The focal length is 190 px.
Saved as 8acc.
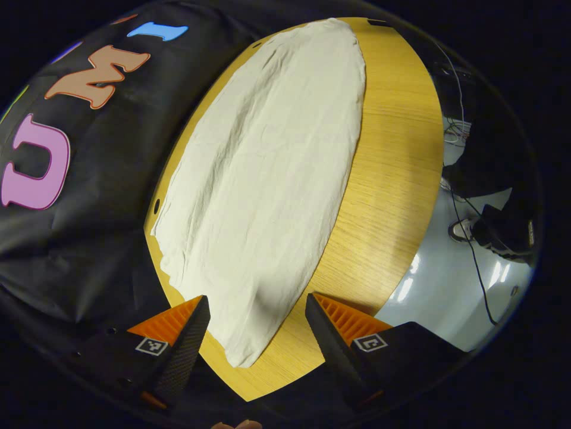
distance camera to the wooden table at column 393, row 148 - 12.6 cm
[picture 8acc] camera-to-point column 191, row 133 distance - 48.4 cm
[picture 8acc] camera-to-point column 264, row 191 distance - 20.0 cm
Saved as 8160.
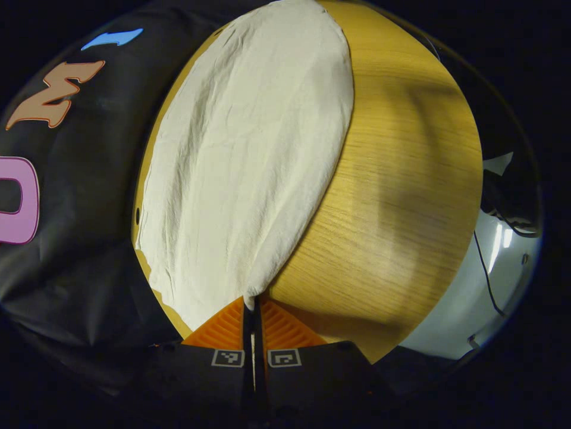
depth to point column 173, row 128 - 27.7 cm
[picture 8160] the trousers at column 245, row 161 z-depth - 14.6 cm
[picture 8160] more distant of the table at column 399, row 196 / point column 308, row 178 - point column 308, row 178
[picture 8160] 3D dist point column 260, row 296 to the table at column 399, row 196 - 11.6 cm
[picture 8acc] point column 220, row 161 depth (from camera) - 25.3 cm
